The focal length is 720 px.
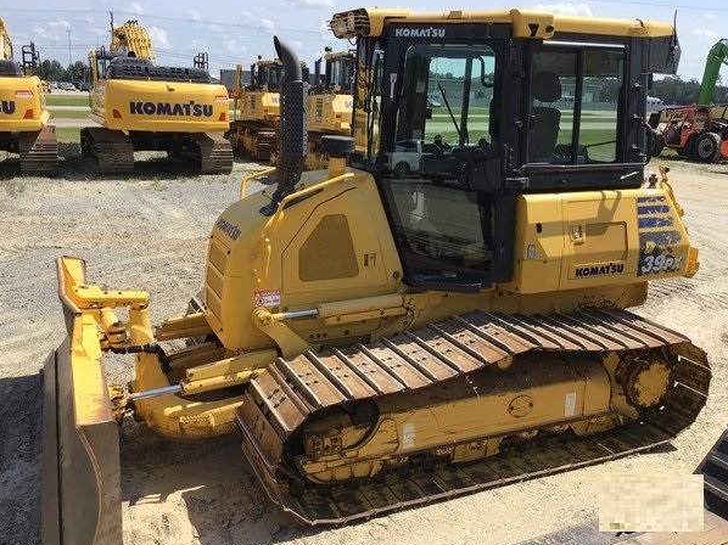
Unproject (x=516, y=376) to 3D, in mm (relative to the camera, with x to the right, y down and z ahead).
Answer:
(980, 668, 4641)

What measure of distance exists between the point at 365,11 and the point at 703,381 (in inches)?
131

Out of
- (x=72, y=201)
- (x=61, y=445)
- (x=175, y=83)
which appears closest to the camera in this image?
(x=61, y=445)

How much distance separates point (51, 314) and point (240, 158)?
1309 centimetres

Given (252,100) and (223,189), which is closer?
(223,189)

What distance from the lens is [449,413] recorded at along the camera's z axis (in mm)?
4374

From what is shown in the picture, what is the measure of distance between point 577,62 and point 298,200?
77.0 inches

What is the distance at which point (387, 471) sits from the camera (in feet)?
14.5

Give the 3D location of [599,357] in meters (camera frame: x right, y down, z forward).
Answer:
(1.60, 0.57, 4.90)

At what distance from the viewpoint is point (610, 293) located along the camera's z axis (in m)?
5.28

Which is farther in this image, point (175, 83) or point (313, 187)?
point (175, 83)

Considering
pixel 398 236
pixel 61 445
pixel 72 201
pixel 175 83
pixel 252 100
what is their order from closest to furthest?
pixel 61 445 → pixel 398 236 → pixel 72 201 → pixel 175 83 → pixel 252 100

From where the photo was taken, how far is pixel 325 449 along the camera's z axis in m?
4.09

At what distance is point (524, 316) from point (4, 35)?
1724 centimetres

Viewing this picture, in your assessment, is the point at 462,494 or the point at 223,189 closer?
the point at 462,494

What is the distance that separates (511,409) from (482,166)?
154 centimetres

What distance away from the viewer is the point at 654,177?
207 inches

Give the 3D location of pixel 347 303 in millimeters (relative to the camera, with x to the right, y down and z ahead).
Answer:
(-103, 195, 4552)

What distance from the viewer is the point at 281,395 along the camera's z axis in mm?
4033

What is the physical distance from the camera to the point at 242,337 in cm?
453

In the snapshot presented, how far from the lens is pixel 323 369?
4153 mm

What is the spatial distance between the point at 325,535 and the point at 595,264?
8.03 feet

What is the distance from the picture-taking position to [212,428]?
4.27m
